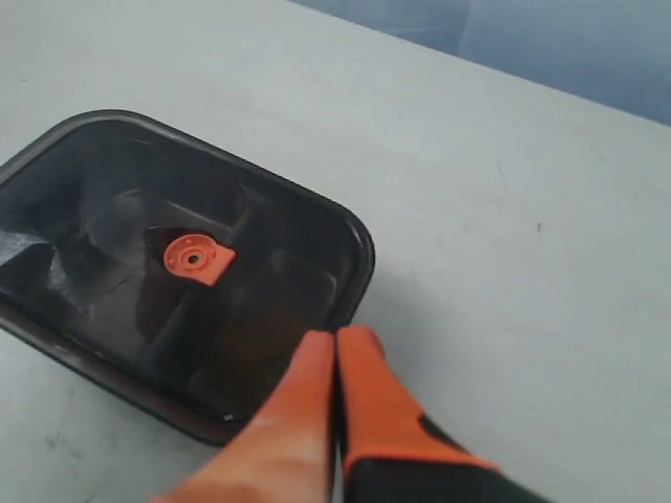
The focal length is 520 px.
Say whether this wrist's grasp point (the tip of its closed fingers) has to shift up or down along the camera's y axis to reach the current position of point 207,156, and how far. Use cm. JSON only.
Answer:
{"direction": "up", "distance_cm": 8.3}

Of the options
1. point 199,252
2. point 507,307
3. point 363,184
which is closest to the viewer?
point 199,252

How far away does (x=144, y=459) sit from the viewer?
0.977ft

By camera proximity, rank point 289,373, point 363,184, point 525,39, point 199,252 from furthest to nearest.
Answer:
point 525,39
point 363,184
point 199,252
point 289,373

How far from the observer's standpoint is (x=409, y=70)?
511 mm

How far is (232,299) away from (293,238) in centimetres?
5.8

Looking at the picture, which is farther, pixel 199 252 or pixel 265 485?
pixel 199 252

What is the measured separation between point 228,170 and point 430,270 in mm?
163

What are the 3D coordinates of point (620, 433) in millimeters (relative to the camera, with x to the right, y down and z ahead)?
(180, 128, 329)

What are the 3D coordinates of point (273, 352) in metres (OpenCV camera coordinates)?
(-0.040, 0.079, 0.336)

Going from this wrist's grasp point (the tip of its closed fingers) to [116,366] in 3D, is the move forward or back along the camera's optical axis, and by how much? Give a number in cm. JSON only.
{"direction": "forward", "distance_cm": 13.9}

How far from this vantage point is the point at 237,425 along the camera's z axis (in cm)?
25.9

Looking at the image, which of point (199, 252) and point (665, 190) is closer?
point (199, 252)

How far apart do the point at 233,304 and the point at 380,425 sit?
11.16 inches

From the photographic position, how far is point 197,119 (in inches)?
17.72

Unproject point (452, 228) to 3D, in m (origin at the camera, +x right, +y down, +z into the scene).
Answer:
(0.093, -0.001, 0.407)

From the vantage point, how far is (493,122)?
0.480 meters

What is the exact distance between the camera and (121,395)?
251 mm

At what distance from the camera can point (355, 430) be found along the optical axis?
7.6cm

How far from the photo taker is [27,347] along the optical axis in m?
0.327

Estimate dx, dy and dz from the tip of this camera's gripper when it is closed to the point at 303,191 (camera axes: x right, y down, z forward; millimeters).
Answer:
(-21, -59, 209)

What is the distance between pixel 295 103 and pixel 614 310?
0.311 metres

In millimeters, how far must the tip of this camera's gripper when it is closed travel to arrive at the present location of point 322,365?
25

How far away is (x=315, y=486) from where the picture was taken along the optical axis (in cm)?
6.2

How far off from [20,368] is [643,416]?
0.393 m

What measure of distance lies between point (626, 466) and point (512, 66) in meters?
0.420

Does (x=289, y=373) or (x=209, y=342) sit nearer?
(x=289, y=373)
